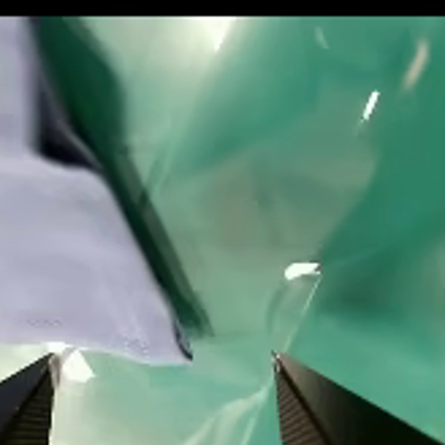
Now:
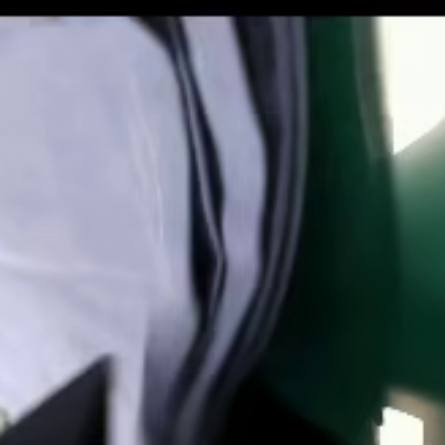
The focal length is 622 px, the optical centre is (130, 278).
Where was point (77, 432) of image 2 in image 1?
on the gripper
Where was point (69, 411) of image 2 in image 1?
on the gripper
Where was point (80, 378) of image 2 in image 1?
on the gripper
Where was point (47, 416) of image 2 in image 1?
on the gripper
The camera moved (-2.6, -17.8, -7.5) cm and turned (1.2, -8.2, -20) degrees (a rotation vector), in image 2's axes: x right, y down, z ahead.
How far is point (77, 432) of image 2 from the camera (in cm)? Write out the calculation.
Same point in image 1: it moves with the camera, so can't triangulate
Depth by eye ≈ 11.9 cm
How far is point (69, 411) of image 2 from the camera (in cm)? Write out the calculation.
Same point in image 1: it moves with the camera, so can't triangulate
Depth by eye ≈ 12.8 cm
